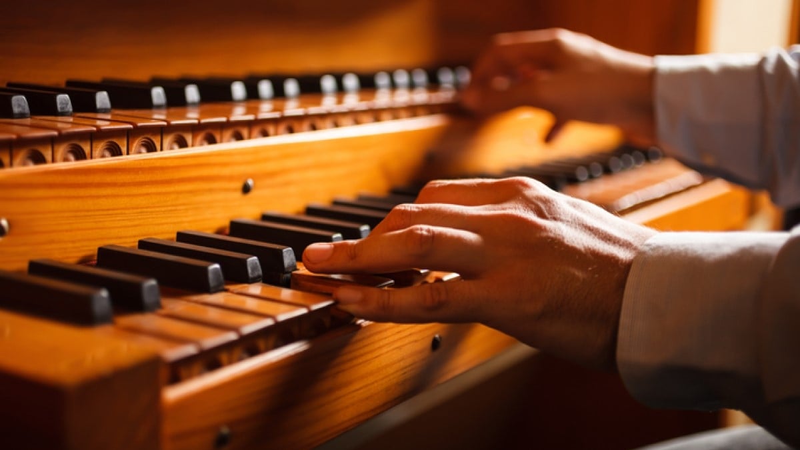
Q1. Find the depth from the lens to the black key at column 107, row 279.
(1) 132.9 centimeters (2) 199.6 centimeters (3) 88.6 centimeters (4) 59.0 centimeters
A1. 4

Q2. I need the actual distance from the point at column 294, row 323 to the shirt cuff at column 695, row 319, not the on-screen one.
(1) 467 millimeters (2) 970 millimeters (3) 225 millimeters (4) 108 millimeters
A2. 3

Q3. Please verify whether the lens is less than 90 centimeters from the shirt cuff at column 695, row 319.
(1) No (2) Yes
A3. 2

